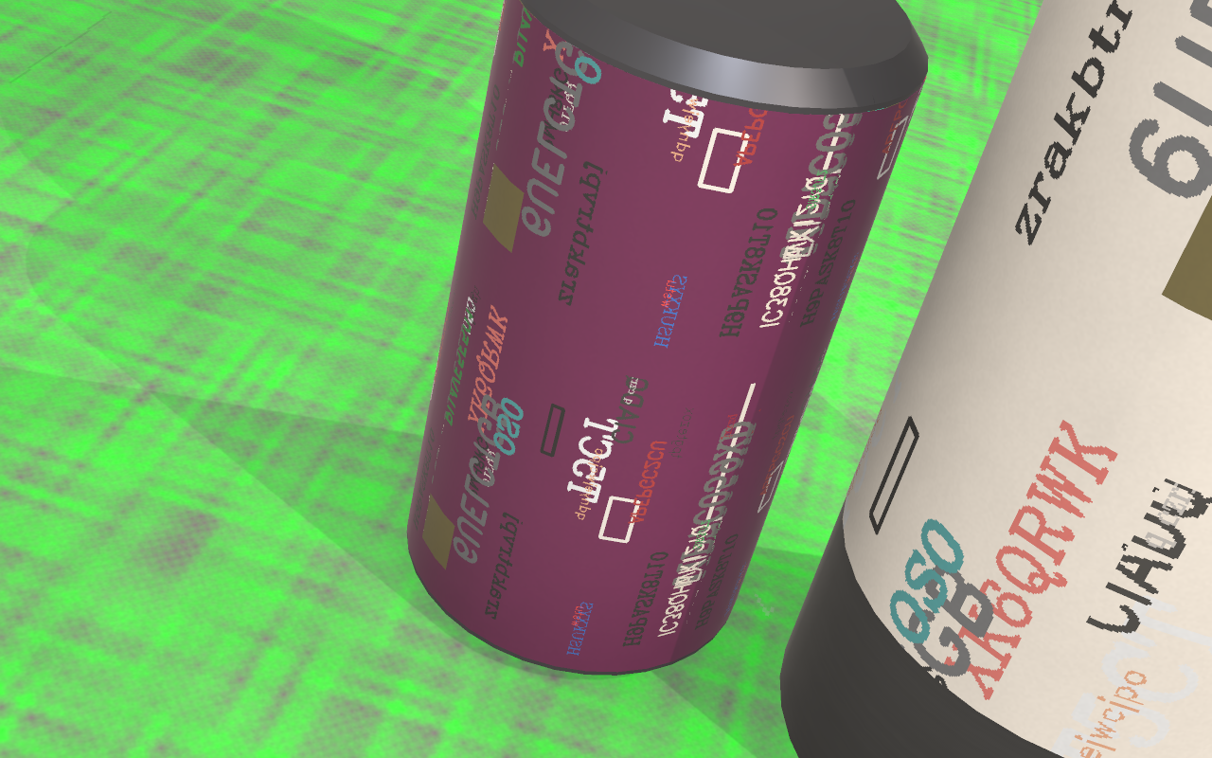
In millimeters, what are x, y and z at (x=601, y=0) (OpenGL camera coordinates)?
(-1, 53, -214)

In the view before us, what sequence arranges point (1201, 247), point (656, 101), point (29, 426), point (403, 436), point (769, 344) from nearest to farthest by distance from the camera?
point (1201, 247) < point (656, 101) < point (769, 344) < point (29, 426) < point (403, 436)

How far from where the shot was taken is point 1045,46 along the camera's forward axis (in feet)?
0.683

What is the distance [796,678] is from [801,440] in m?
0.087

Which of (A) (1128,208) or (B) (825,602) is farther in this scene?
(B) (825,602)

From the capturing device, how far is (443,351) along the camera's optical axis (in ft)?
0.863

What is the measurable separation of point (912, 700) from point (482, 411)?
0.275ft

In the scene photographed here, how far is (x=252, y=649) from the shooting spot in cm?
26.6

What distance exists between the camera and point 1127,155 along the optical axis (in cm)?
19.2

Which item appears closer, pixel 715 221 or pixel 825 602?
pixel 715 221

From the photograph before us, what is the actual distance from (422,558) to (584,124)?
0.099m

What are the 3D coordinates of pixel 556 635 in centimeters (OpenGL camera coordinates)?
(-0.9, -4.5, -26.7)

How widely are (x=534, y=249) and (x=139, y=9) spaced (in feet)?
0.915

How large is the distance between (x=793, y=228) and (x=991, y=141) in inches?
1.29

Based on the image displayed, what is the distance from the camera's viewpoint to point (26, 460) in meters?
0.292

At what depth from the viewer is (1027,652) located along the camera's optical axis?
0.736ft

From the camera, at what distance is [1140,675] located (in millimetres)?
218

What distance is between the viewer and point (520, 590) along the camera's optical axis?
26.3cm

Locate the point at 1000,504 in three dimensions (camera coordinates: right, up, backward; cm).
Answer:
(5.7, -1.8, -22.0)

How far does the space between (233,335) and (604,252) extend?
0.462 ft

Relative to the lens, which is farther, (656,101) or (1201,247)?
(656,101)

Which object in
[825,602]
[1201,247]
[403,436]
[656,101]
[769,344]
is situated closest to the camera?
[1201,247]

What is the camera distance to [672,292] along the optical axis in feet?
0.738
